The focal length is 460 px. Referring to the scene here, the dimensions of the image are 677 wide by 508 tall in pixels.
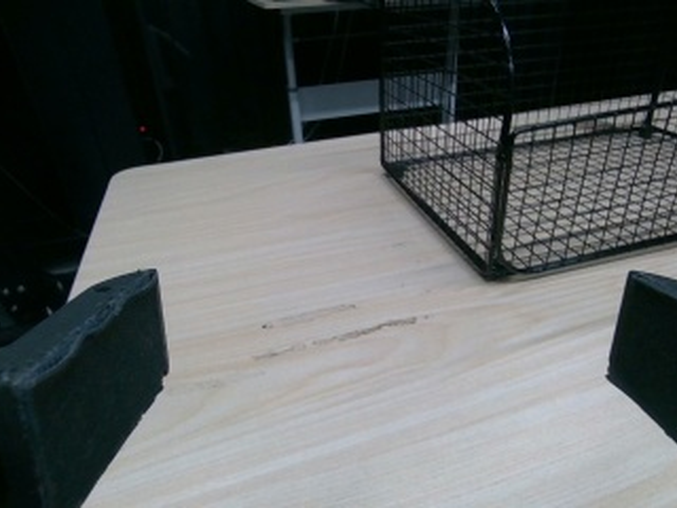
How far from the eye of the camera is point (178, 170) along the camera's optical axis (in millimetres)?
497

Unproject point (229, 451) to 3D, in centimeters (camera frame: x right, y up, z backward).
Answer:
(-4.7, -8.6, -19.9)

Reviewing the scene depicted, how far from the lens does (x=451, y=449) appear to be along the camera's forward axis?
0.631 ft

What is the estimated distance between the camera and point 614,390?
0.21 m

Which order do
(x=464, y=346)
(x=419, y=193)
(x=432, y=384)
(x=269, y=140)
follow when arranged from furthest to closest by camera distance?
(x=269, y=140) → (x=419, y=193) → (x=464, y=346) → (x=432, y=384)

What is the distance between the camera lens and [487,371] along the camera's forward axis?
0.747ft

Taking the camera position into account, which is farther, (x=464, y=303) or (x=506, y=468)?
(x=464, y=303)

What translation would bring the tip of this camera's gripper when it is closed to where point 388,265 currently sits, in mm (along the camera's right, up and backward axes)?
(22, 0, -201)

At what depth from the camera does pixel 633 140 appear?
1.586ft

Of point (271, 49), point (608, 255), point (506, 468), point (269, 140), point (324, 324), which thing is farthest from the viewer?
point (269, 140)

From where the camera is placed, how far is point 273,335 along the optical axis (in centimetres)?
26.1

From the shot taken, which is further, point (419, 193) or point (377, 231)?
point (419, 193)

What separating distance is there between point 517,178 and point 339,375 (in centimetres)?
27.9

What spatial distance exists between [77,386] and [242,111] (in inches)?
90.83

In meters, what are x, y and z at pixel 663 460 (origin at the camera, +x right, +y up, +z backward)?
(0.131, -0.083, -0.181)

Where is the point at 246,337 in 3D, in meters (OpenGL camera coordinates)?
(-0.052, -0.047, -0.262)

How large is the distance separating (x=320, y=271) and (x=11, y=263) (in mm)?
1329

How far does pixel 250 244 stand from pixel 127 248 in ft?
0.32

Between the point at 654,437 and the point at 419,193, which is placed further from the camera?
the point at 419,193

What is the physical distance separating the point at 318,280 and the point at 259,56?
209.5 centimetres

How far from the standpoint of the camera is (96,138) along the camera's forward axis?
142.7 cm

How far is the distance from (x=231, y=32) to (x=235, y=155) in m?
1.80

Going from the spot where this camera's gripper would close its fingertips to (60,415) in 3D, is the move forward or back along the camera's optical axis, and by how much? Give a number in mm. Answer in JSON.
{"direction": "back", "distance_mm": 53}

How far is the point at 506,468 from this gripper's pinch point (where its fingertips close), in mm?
120

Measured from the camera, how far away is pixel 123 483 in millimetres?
190

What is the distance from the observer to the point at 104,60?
4.412ft

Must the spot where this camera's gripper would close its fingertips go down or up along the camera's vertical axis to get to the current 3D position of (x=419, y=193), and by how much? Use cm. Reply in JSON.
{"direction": "up", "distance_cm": 6.1}
